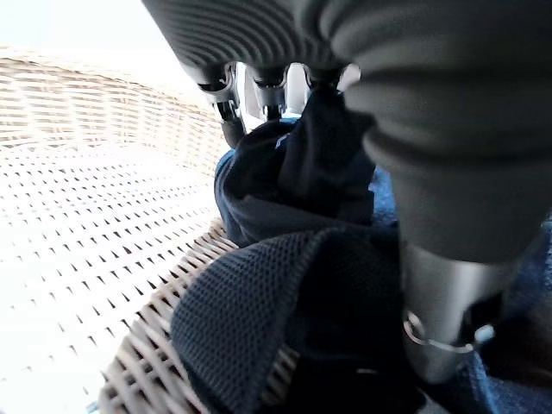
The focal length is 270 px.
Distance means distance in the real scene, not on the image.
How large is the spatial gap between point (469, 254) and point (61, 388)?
0.118m

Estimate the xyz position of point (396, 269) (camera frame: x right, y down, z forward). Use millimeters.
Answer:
(38, 16, 89)

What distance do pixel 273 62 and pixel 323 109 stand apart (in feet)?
0.113

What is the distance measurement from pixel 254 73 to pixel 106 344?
0.123 metres

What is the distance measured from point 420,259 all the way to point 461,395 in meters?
0.051

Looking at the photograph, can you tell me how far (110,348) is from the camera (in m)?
0.095

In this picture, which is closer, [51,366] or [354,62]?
[354,62]

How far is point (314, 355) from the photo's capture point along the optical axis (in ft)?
0.311

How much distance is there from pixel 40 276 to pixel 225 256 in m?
0.087

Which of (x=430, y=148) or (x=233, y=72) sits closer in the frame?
(x=430, y=148)

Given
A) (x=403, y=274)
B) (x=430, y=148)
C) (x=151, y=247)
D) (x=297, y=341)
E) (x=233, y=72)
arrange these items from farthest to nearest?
(x=151, y=247) → (x=233, y=72) → (x=297, y=341) → (x=403, y=274) → (x=430, y=148)

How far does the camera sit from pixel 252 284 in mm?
79

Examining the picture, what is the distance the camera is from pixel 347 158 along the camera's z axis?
0.110 m

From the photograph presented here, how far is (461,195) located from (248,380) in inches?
2.65

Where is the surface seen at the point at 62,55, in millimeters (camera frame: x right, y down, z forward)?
(-179, -136, 219)

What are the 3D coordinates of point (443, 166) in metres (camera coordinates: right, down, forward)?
(0.030, -0.010, 0.051)

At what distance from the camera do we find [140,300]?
116mm

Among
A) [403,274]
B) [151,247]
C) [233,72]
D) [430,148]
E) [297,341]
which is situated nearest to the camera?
[430,148]

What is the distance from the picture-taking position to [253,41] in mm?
74

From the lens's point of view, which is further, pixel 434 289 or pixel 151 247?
pixel 151 247

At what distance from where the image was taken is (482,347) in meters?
0.090

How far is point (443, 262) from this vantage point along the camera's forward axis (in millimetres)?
62

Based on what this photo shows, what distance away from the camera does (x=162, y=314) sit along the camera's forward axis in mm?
113
